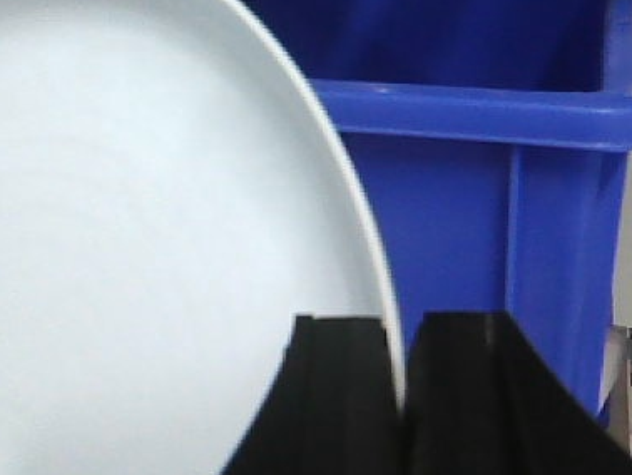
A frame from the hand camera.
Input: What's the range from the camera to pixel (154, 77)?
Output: 14.3 cm
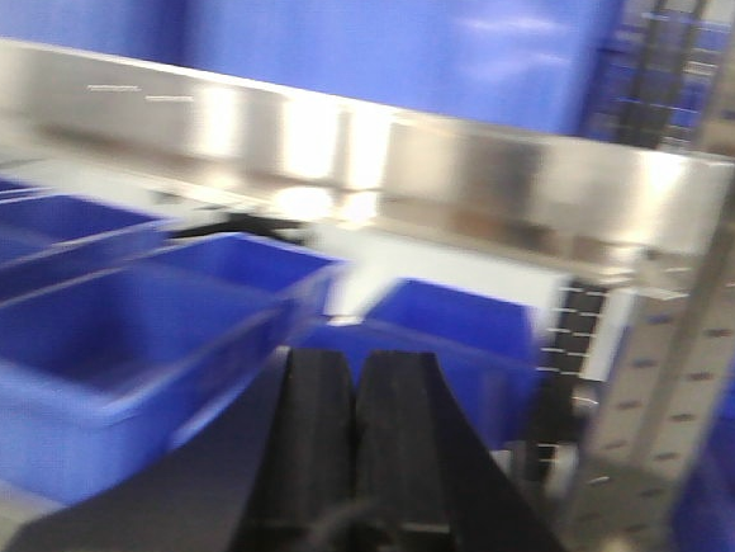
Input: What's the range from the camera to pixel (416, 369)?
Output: 11.1 cm
